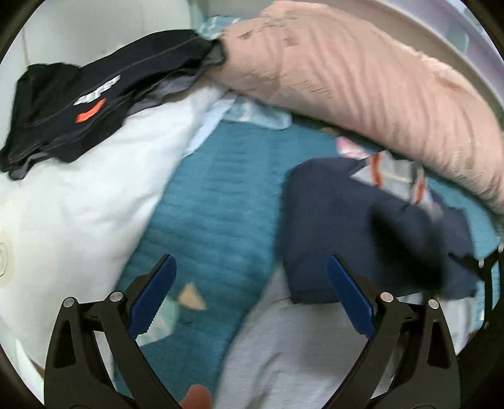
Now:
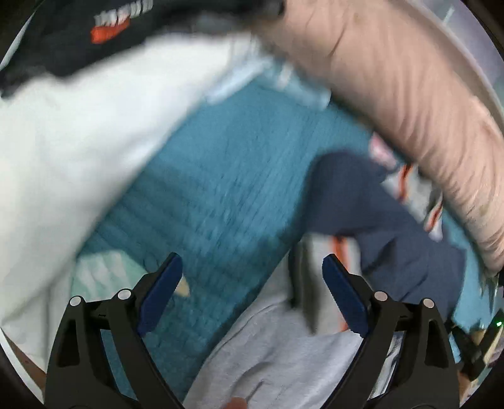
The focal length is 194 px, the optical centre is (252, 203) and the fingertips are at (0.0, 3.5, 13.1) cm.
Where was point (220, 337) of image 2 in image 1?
[235, 338]
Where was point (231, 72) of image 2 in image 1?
[199, 123]
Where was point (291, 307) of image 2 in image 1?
[290, 304]
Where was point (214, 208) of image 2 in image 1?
[212, 239]
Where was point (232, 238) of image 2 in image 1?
[231, 259]
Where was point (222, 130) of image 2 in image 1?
[204, 174]
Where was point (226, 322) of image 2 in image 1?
[238, 325]
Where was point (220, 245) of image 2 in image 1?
[222, 267]
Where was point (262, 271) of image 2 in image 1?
[260, 279]
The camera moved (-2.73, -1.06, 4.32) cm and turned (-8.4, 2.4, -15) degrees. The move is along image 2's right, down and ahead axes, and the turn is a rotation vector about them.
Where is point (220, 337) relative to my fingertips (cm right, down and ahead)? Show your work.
Same point in image 1: (235, 338)
Lens distortion: large, but it has little effect on this depth
With the camera's turn undone = (235, 338) rotated by (8.4, -2.4, 15) degrees = (200, 292)
Parallax in y = 292 - 337 = -45 px
Pixels from centre = 292 - 203 = 89 px
Depth = (focal length · move down - pixels from centre · move ahead) / parallax = (194 · (-1.06) - 89 · 4.32) / (-45) = (-205.64 - 384.48) / (-45) = -590.12 / (-45) = 13.1 cm
Right of the camera ≈ -2.7 cm
Down from the camera ≈ 11.1 cm
From the fingertips = (right, down, depth) - fingertips = (-2.7, 11.1, 13.1) - (0.0, 3.5, 13.1) = (-2.7, 7.6, 0.0) cm
Would closing now pinch that exact spot? no
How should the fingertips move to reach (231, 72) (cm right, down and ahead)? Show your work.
Same point in image 1: (199, 123)
Lens distortion: large, but it has little effect on this depth
With the camera's turn undone = (199, 123) rotated by (8.4, -2.4, 15) degrees = (214, 73)
Parallax in x = 214 - 231 = -17 px
Pixels from centre = 214 - 252 = -38 px
Depth = (focal length · move right - pixels from centre · move ahead) / parallax = (194 · (-2.73) - (-38) · 4.32) / (-17) = (-529.62 - (-164.16)) / (-17) = -365.46 / (-17) = 21.5 cm
Right of the camera ≈ -2.9 cm
Down from the camera ≈ -17.5 cm
From the fingertips = (right, down, depth) - fingertips = (-2.9, -17.5, 21.5) - (0.0, 3.5, 13.1) = (-2.9, -21.0, 8.4) cm
Would closing now pinch that exact spot? no
